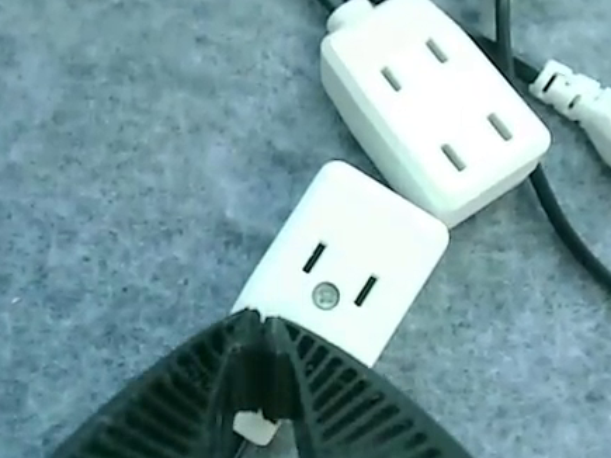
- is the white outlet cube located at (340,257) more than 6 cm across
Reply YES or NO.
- NO
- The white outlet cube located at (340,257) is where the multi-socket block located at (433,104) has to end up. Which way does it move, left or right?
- left
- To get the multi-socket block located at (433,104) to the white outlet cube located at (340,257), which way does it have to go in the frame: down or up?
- down
